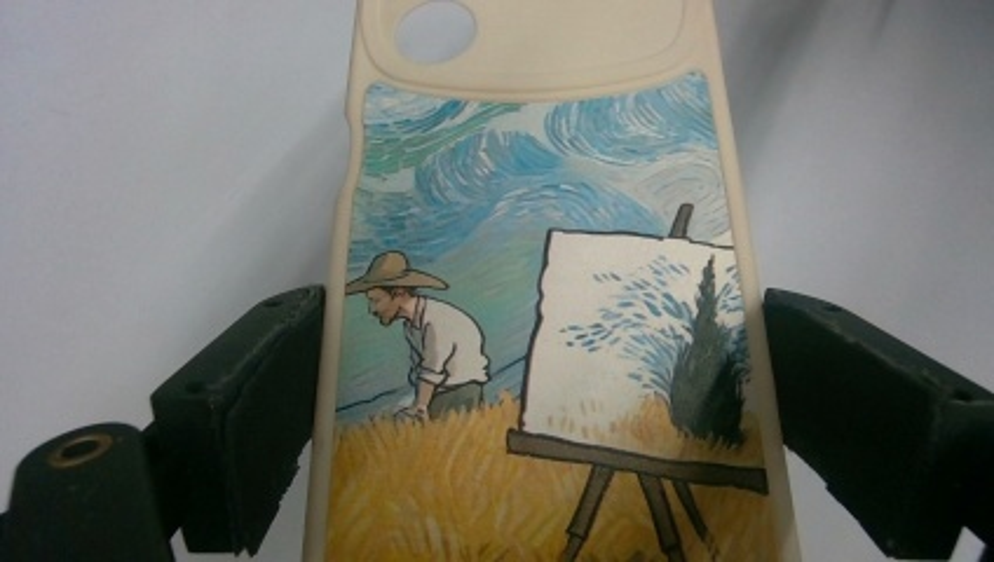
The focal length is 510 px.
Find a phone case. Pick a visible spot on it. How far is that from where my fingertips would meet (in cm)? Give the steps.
Where the fingertips would meet: pixel (540, 314), depth ~ 11.4 cm
Phone case: pixel (547, 427), depth ~ 7.4 cm
Ahead = object depth - fingertip depth = 7.4 - 11.4 = -4.0 cm
Right of the fingertips ~ -0.2 cm
Down from the fingertips ~ 1.4 cm
Total distance = sqrt(ahead**2 + right**2 + down**2) = sqrt((-4.0)**2 + (-0.2)**2 + 1.4**2) = 4.2 cm
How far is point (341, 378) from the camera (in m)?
0.076
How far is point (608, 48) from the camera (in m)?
0.097
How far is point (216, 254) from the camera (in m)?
0.184
